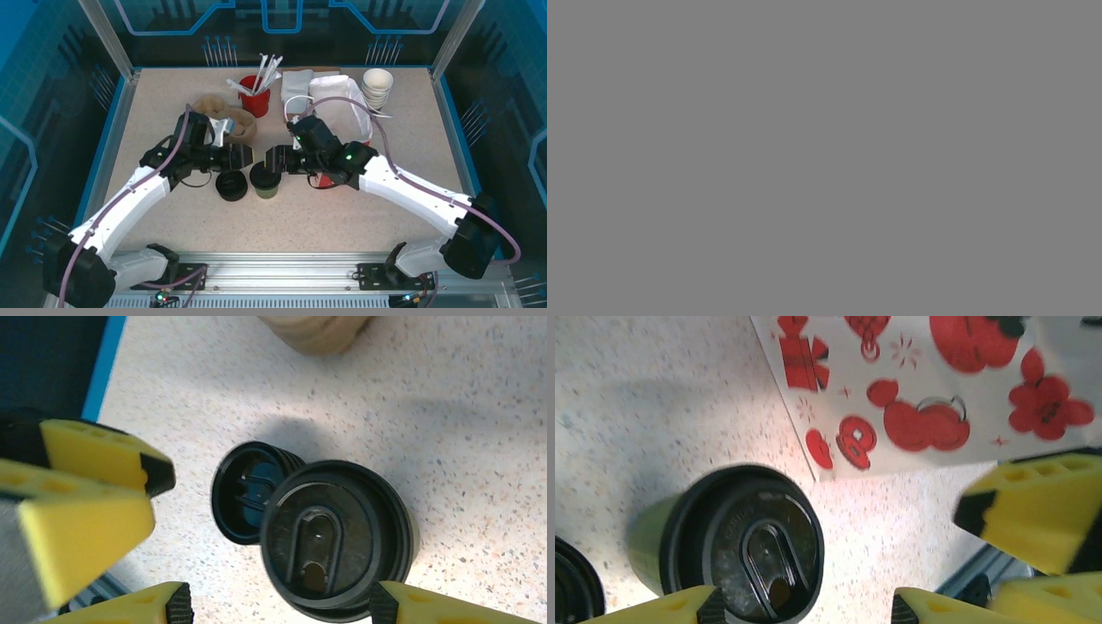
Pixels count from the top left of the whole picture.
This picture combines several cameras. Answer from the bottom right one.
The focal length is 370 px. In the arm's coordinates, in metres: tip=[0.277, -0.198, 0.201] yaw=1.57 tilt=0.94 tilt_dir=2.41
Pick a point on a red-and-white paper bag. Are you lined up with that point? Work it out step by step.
Red-and-white paper bag: at (923, 348)
Spot straight below the gripper: (677, 577)
Offset right in the image ~ 0.132 m
Offset up in the image ~ 0.132 m
Image right, in the arm's axes = (cos(yaw), sin(yaw)) = (cos(1.57), sin(1.57)) = (0.001, 1.000)
Image up, in the arm's axes = (-sin(yaw), cos(yaw)) = (-1.000, 0.001)
Move = offset right * image right + offset up * image up = 0.132 * (0.001, 1.000) + 0.132 * (-1.000, 0.001) = (-0.132, 0.132) m
New position = tip + move = (0.277, -0.198) + (-0.132, 0.132) = (0.145, -0.066) m
Distance to move = sqrt((-0.132)**2 + 0.132**2) = 0.187 m
Lined up (within 0.02 m)? 0.187 >= 0.02, so no
